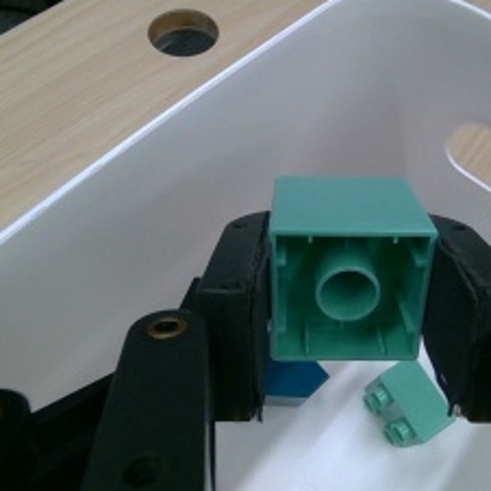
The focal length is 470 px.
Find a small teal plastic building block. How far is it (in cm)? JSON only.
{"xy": [403, 398], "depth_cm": 19.7}
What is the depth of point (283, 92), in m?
0.149
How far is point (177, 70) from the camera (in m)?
0.322
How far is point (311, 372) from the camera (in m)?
0.198
